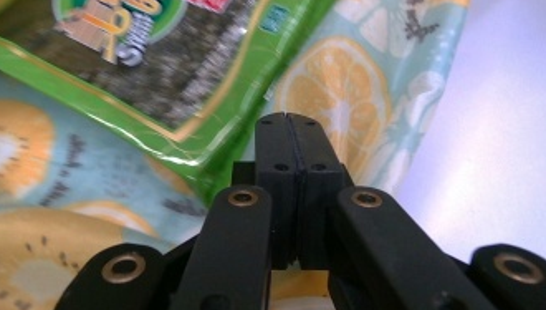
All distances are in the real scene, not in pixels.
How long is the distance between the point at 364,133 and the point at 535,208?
0.262 ft

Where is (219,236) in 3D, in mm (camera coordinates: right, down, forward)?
(-9, 14, 63)

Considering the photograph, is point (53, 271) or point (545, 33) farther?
point (545, 33)

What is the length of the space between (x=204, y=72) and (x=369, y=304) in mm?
91

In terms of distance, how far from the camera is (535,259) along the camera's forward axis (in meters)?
0.063

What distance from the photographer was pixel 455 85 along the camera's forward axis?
0.492 ft

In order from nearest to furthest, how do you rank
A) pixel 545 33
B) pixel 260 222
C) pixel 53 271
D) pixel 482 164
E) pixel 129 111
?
pixel 260 222
pixel 53 271
pixel 129 111
pixel 482 164
pixel 545 33

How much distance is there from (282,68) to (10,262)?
98mm

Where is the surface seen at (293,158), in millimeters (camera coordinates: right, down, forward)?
(5, 1, 84)

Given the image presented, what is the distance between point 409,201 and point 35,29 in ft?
0.494

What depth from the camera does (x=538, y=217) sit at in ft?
0.439

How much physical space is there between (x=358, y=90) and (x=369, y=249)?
6.1 cm

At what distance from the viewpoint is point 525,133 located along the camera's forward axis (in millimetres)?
143

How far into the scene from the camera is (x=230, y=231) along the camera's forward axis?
65 millimetres

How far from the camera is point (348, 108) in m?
0.108

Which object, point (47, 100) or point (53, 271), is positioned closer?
point (53, 271)

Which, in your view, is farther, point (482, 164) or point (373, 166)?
point (482, 164)

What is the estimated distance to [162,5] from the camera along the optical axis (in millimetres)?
135

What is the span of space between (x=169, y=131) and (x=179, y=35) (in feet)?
0.130

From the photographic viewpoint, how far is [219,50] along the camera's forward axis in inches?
5.07

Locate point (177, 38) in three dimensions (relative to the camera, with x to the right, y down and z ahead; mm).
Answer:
(-35, -43, 130)

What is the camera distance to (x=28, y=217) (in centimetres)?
9.1

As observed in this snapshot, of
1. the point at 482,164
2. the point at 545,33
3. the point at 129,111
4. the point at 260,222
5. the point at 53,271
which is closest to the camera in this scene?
the point at 260,222
